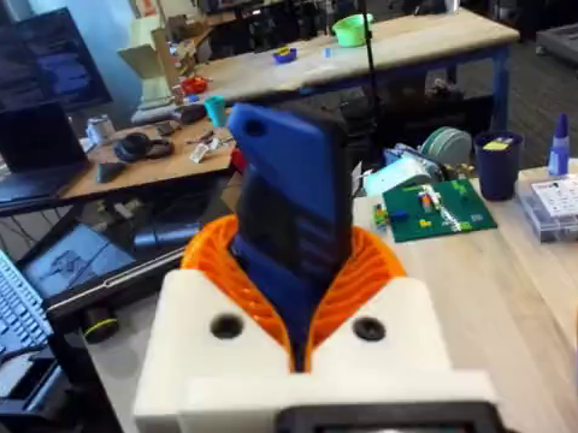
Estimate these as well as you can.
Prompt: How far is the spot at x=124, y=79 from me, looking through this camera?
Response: 2.76 metres.

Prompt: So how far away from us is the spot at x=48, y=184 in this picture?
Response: 1.58 metres.

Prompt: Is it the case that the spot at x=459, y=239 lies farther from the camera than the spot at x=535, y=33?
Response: No.

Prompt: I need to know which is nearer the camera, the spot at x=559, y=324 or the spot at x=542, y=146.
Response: The spot at x=559, y=324.

